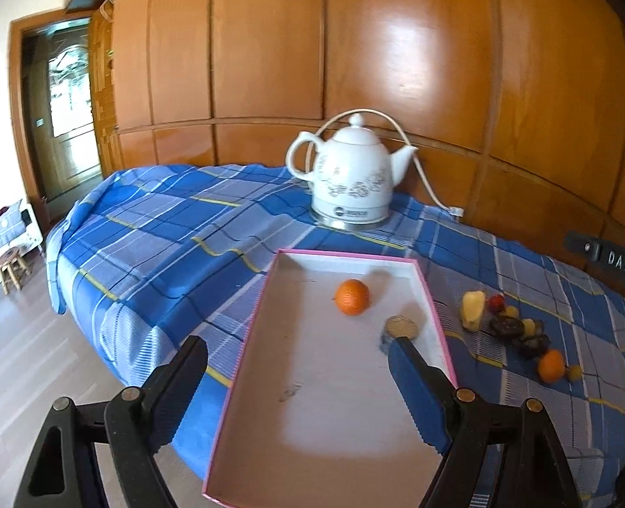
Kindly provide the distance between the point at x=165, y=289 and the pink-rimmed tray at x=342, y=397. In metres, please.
Roughly 0.258 m.
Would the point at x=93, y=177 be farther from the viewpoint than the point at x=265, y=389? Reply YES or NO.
YES.
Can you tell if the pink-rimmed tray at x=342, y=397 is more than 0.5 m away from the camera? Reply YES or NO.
NO.
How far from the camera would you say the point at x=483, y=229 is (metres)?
Roughly 0.535 m.
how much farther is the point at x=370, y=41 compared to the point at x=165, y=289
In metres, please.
Roughly 0.128 m.
